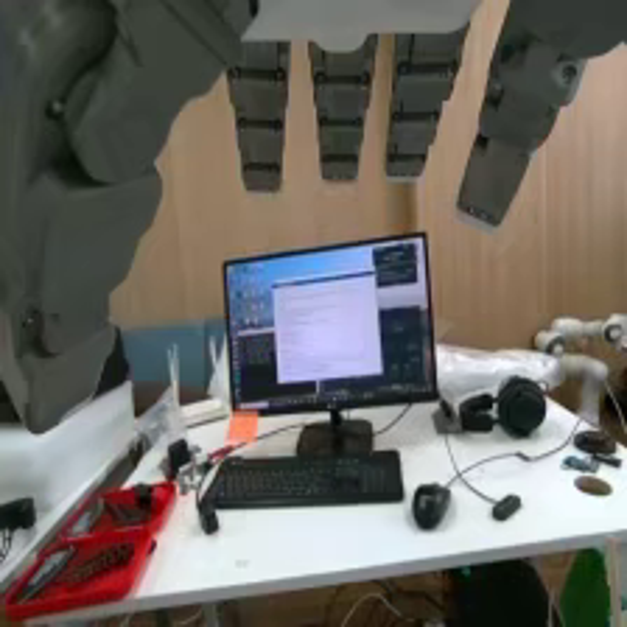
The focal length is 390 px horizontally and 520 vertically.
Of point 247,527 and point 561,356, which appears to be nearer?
point 247,527

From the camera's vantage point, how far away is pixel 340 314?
1000mm

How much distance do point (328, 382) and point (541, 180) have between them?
85.02 inches

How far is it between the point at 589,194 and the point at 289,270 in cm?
257.4

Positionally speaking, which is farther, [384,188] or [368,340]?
[384,188]

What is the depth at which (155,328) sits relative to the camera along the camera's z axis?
8.042 feet

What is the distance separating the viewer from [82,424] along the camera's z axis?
1.021 m

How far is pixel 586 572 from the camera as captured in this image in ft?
3.609

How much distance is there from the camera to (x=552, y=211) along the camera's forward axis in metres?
2.619

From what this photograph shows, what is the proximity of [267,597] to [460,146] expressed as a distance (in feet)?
7.187

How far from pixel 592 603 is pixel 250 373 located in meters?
1.072

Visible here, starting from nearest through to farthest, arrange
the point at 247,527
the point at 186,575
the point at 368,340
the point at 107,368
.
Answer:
the point at 186,575
the point at 247,527
the point at 368,340
the point at 107,368

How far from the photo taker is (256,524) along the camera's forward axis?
769 millimetres

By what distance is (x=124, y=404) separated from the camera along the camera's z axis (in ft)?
3.962

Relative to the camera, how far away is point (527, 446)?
0.900 metres

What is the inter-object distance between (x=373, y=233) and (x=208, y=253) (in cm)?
116.5

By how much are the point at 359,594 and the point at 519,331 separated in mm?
1656

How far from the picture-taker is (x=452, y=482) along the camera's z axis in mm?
812

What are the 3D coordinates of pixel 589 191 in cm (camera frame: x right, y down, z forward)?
(187.2, -62.7, 262.1)

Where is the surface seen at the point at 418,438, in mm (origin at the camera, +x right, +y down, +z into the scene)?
(264, 248, 1004)

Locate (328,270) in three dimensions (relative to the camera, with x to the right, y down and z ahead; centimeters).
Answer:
(2.9, -8.3, 100.7)

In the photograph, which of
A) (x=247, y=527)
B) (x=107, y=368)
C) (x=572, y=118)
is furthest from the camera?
(x=572, y=118)
